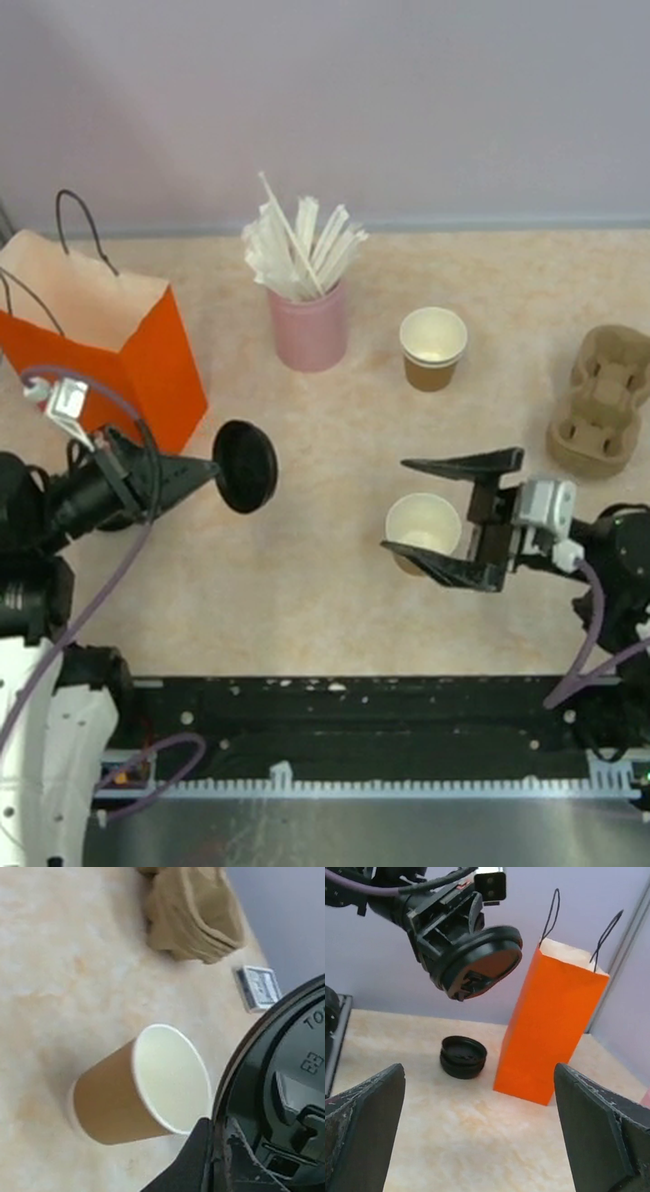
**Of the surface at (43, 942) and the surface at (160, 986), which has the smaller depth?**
the surface at (43, 942)

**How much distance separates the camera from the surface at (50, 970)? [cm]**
49.1cm

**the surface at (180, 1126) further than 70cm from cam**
no

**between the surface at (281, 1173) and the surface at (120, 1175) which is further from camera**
the surface at (120, 1175)

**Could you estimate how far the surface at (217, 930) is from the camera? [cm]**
59.0cm

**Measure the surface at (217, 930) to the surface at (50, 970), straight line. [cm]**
19.5cm

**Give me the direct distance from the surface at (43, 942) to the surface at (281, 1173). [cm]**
37.6cm

